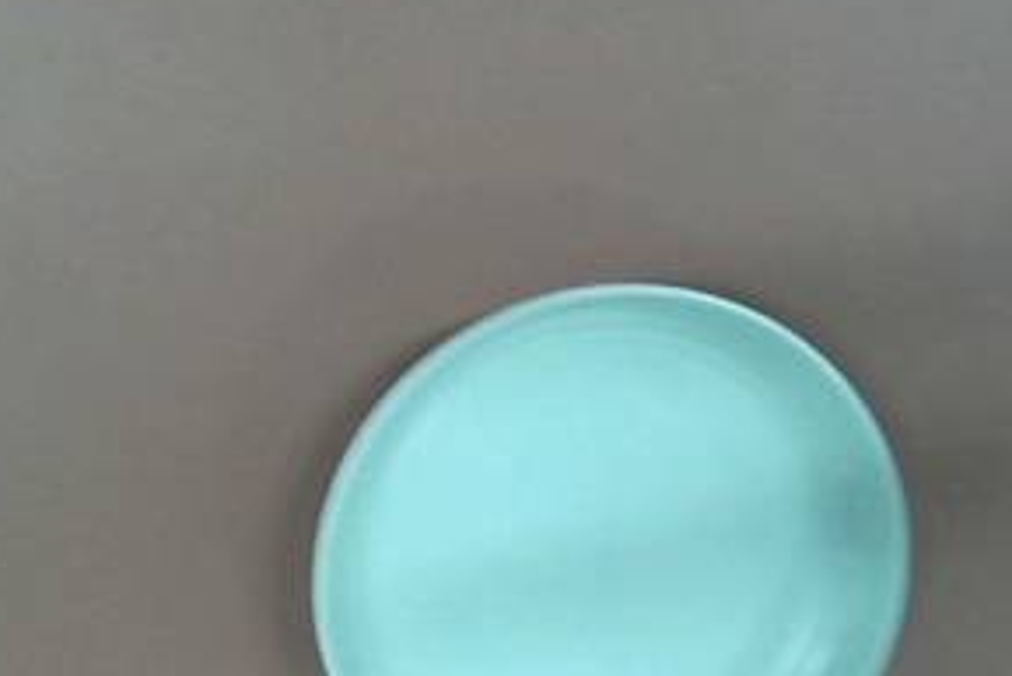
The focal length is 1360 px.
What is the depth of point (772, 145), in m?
0.439
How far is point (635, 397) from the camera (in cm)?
45.3
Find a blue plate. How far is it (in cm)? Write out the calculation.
Position in the image: (614, 530)
Endpoints: (326, 666), (894, 477)
Size in the image = √((894 − 326)² + (666 − 477)²) = 599 px
True size ≈ 19.9 cm
Depth = focal length × true size ÷ size in the image = 1360 × 19.9 ÷ 599 = 45.2 cm
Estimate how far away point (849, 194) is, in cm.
44.5
